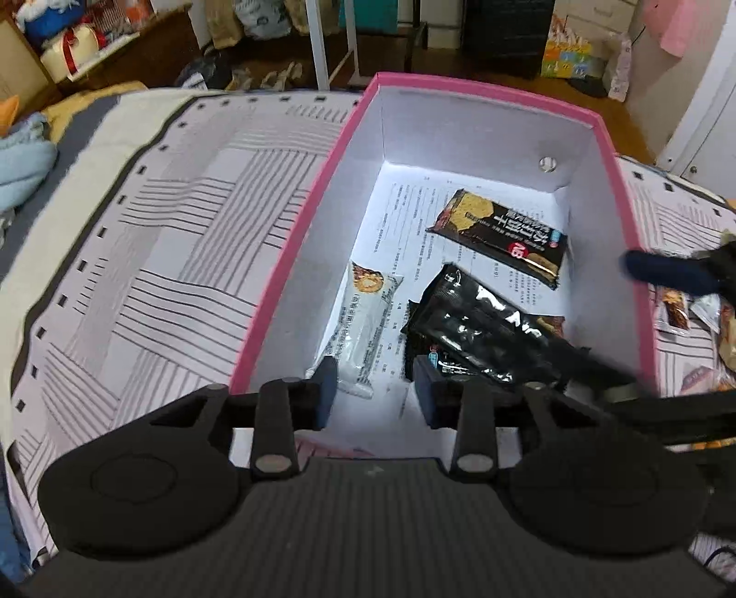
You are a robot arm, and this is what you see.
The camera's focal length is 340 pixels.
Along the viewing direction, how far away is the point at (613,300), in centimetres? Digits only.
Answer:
18.7
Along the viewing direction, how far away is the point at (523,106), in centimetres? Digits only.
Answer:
25.0
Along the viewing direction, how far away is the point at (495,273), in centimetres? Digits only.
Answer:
28.4
